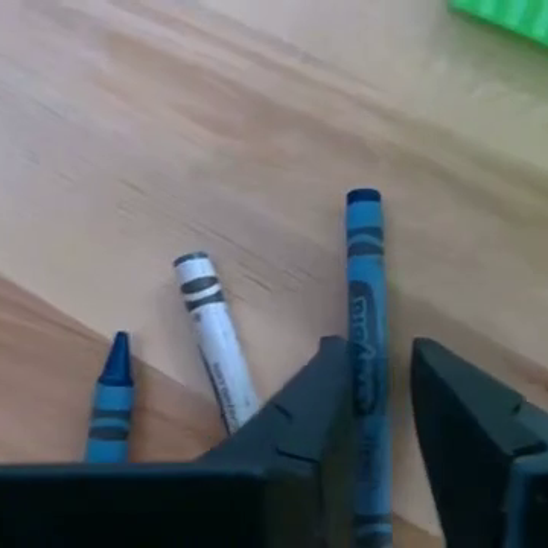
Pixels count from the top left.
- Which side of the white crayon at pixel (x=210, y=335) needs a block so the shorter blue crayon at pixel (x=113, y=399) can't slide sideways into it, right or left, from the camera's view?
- left
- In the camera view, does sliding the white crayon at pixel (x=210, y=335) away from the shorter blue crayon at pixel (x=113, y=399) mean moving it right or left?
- right
